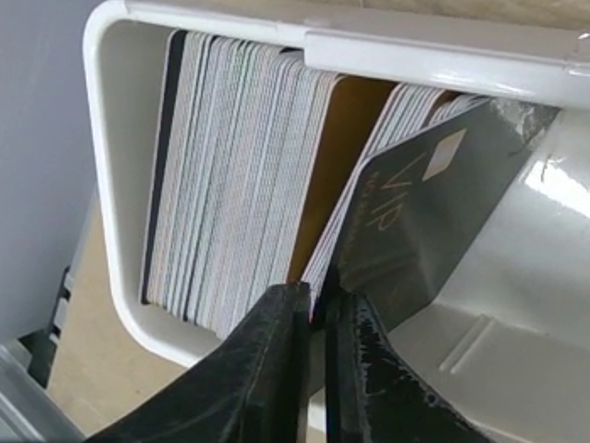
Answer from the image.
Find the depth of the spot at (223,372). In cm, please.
9.9 centimeters
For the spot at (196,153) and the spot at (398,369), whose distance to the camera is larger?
the spot at (196,153)
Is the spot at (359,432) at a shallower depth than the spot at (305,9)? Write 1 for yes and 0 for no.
1
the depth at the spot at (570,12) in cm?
16.9 centimeters
